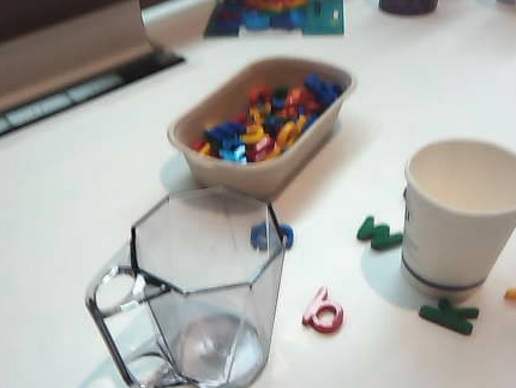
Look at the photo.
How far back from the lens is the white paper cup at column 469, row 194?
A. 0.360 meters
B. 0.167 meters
A
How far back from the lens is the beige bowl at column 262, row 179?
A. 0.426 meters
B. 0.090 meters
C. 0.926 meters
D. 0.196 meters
A
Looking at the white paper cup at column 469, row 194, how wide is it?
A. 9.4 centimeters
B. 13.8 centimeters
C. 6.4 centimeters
C
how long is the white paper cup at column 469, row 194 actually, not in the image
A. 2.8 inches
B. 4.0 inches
B
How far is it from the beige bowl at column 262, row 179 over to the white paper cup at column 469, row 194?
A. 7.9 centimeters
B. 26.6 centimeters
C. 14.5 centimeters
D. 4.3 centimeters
C
